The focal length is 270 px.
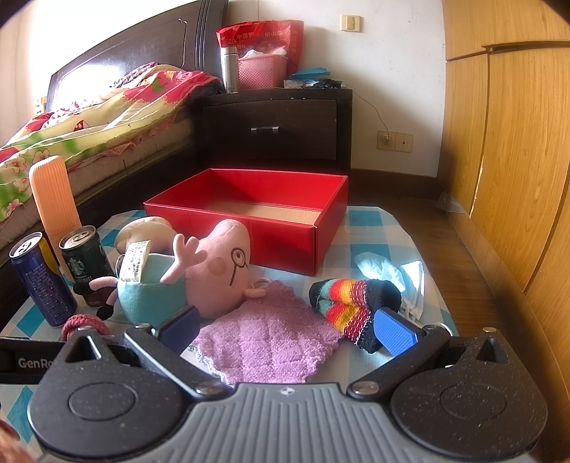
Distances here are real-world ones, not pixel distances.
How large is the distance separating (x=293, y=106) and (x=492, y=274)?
2.571 ft

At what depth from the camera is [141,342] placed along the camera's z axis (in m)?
0.073

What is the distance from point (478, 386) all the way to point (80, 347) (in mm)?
120

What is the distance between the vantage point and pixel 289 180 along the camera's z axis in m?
0.459

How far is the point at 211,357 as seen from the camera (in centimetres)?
18.6

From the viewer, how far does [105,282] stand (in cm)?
21.2

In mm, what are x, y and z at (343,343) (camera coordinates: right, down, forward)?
(52, 89, 230)

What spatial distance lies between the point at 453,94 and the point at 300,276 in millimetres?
1061

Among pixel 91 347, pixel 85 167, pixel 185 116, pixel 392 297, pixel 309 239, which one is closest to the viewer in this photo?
pixel 91 347

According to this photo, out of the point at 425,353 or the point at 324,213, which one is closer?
the point at 425,353

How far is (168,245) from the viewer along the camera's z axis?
11.00 inches

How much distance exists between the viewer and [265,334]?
0.211 meters

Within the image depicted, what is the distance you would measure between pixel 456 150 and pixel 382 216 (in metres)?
0.737

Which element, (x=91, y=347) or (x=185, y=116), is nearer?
(x=91, y=347)

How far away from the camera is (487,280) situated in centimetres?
62.7

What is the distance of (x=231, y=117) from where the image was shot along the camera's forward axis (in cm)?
79.1

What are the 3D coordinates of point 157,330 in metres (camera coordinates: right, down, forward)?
(-0.050, 0.032, 0.090)

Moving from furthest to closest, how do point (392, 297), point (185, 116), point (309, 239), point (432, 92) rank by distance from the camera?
1. point (432, 92)
2. point (185, 116)
3. point (309, 239)
4. point (392, 297)

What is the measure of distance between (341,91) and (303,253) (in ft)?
2.052

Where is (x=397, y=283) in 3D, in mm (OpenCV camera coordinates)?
(114, 38, 257)

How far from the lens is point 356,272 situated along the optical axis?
1.040 feet

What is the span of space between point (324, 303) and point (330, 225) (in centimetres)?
13.6
